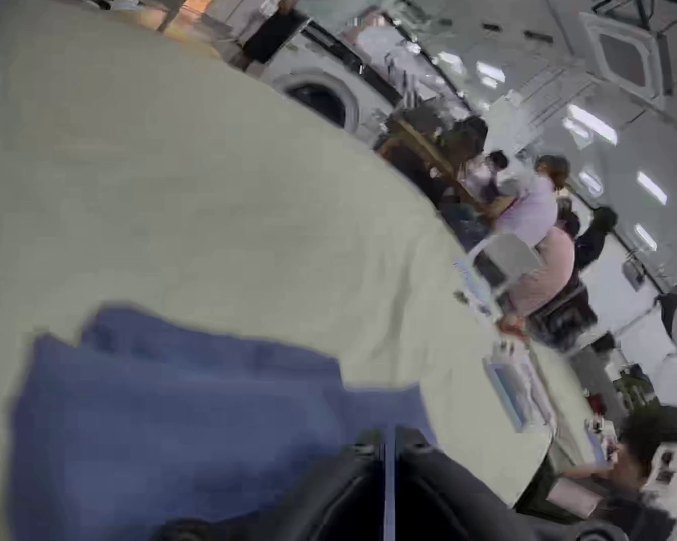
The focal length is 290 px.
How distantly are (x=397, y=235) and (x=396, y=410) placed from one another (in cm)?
38.2

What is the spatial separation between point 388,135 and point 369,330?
4.259 ft

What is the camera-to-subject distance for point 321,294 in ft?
0.91

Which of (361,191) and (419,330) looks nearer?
(419,330)

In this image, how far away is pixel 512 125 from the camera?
5.24m

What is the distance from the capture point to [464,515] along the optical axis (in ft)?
0.16

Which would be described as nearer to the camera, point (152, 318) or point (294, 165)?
point (152, 318)

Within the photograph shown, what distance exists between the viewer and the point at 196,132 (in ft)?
1.06

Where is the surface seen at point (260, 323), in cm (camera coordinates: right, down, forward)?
(-5.9, 3.8, 20.8)

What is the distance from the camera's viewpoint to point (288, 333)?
21.9 cm

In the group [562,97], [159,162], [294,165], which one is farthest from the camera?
[562,97]

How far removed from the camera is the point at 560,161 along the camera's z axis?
117.1 cm

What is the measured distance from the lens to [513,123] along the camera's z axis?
17.079ft

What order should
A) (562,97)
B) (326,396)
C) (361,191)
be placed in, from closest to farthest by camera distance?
(326,396) → (361,191) → (562,97)

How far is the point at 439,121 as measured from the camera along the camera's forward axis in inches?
62.29

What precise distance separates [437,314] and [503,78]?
26.437 feet

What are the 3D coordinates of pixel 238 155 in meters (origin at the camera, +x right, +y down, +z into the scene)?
(-0.137, -0.154, 0.356)

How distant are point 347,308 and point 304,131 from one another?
51.9 cm

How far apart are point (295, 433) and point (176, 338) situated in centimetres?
9.1

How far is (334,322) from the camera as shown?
263 millimetres

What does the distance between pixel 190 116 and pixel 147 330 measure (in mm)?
332

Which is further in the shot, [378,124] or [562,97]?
[562,97]

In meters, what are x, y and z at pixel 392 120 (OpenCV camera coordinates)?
(0.236, -0.737, 1.271)
